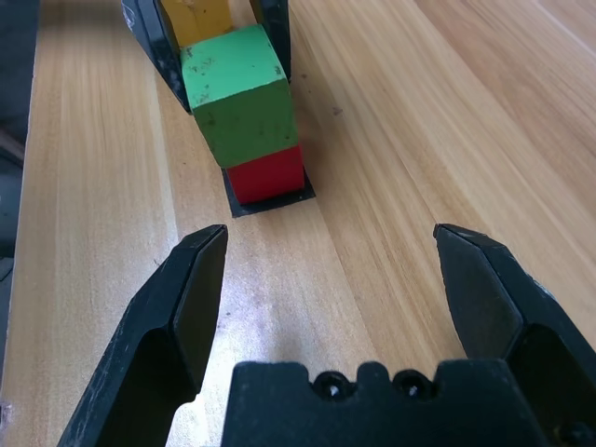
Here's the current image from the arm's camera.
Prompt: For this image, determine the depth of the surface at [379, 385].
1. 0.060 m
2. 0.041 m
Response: 1.

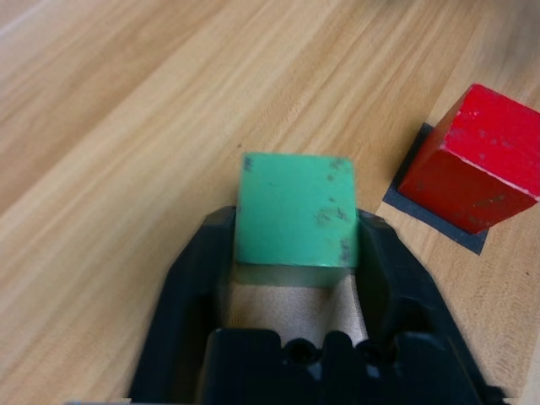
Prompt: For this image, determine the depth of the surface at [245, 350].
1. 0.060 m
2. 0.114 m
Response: 1.

